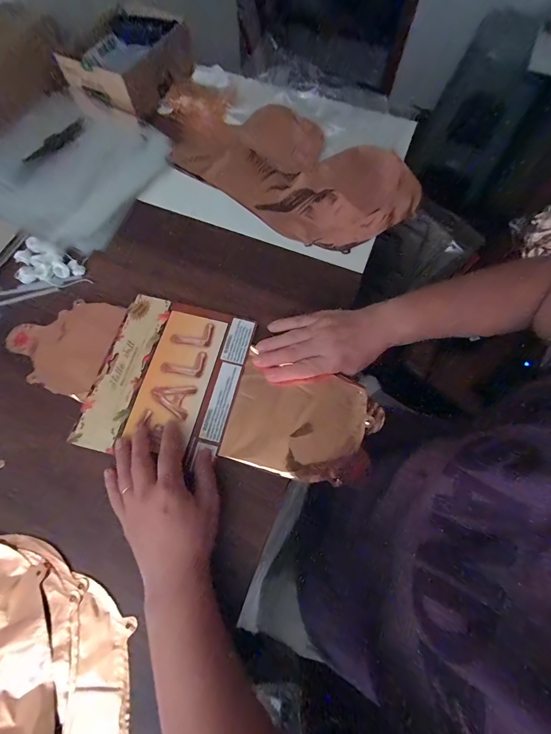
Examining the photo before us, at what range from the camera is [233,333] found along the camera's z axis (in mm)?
378

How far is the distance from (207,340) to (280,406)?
0.119m

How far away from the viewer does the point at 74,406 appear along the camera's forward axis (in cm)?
34.8

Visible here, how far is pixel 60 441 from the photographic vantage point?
335 millimetres

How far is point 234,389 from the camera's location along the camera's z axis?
0.360m

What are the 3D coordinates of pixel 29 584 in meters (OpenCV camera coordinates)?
(-0.231, 0.204, 0.289)

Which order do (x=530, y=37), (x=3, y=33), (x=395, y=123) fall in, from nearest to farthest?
(x=530, y=37) < (x=3, y=33) < (x=395, y=123)

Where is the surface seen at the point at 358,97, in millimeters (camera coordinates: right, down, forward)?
(146, -472, 538)

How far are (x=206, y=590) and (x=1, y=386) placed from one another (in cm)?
31.9

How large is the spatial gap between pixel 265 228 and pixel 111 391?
12.02 inches

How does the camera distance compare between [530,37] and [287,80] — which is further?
[287,80]

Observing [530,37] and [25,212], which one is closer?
[530,37]

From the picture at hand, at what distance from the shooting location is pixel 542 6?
296 millimetres

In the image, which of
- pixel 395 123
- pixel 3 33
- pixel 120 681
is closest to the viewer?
pixel 120 681

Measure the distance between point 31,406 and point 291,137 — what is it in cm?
53.2

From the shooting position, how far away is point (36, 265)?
404 mm

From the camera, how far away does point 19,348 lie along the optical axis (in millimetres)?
372

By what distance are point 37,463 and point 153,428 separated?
12.6 cm

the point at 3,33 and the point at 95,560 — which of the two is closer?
the point at 95,560

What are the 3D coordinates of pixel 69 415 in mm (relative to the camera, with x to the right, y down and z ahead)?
(-231, 54, 345)

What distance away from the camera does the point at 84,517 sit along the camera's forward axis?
1.025 ft

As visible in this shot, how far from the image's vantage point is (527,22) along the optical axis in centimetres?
31.9

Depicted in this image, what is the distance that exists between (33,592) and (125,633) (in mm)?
96
